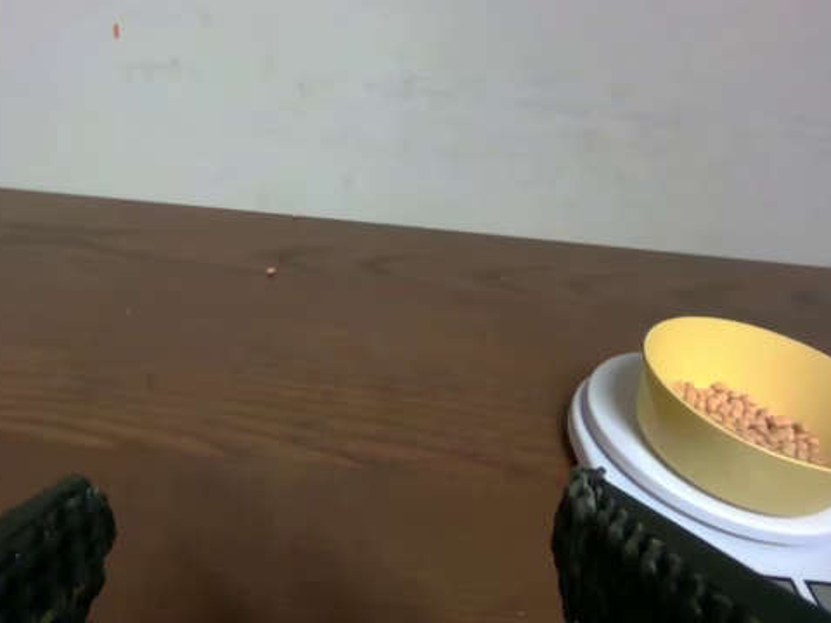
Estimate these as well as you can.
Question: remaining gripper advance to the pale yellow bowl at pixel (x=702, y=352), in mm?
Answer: Estimated 220 millimeters.

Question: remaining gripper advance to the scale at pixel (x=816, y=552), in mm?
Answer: Estimated 121 millimeters.

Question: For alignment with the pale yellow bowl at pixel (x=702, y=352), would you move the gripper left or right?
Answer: The answer is right.

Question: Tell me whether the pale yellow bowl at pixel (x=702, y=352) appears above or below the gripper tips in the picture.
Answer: The pale yellow bowl at pixel (x=702, y=352) appears above the gripper tips in the picture.

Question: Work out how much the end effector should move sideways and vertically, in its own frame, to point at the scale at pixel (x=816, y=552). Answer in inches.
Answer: It's 9.1 inches right and 5.9 inches down in the gripper's frame.

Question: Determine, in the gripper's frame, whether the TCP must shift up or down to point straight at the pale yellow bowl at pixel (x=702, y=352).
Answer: It's down.

